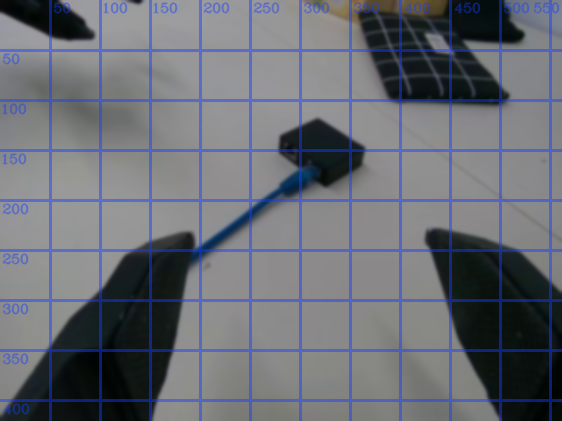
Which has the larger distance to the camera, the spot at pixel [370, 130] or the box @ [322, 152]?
The spot at pixel [370, 130].
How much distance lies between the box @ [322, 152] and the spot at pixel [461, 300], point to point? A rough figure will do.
191 millimetres.
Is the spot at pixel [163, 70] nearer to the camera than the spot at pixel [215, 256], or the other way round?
The spot at pixel [215, 256].
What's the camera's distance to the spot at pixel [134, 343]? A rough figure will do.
63 millimetres.
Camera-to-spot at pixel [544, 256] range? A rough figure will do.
228 millimetres.
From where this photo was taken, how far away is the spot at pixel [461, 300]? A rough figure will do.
84 millimetres.
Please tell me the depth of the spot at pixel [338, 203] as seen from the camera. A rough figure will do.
251 millimetres.
